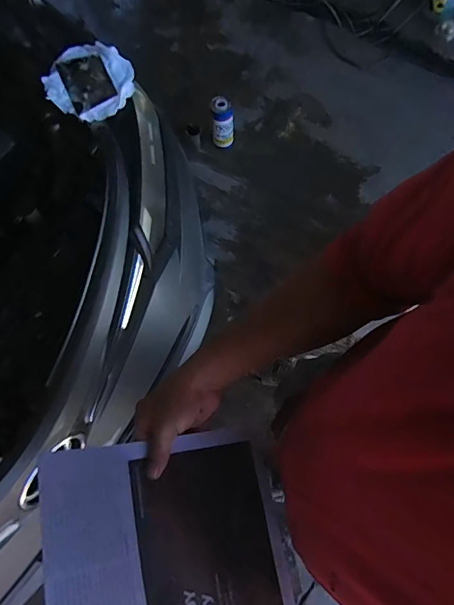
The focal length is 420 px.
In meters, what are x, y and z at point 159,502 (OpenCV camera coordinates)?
(-0.075, 0.224, 0.481)

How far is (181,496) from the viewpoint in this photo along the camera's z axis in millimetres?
495

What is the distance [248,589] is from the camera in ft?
1.591

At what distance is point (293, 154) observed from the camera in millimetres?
1690

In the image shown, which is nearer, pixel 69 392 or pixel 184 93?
pixel 69 392

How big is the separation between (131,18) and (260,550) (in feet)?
6.762

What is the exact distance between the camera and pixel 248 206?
5.434 ft

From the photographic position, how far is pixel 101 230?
0.823 meters

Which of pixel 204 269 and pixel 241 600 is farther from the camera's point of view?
pixel 204 269

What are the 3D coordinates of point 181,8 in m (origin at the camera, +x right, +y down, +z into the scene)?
(-0.224, -1.443, 2.071)

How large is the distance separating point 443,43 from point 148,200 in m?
1.712

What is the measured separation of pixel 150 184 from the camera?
877 mm

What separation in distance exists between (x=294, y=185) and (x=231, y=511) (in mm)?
1387

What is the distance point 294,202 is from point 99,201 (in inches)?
38.78

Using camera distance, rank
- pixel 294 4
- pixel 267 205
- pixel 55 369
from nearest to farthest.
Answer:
pixel 55 369 < pixel 267 205 < pixel 294 4

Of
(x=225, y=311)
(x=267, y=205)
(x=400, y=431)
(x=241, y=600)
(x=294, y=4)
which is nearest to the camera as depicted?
(x=400, y=431)

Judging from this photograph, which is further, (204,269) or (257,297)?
(257,297)

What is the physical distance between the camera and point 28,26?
868 millimetres

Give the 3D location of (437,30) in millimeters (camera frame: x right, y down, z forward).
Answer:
(917, -1185, 1817)

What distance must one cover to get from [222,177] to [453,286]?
151.8cm

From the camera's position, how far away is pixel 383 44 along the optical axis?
1.873 m

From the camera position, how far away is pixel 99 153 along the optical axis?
83.5cm

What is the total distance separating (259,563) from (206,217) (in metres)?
1.264
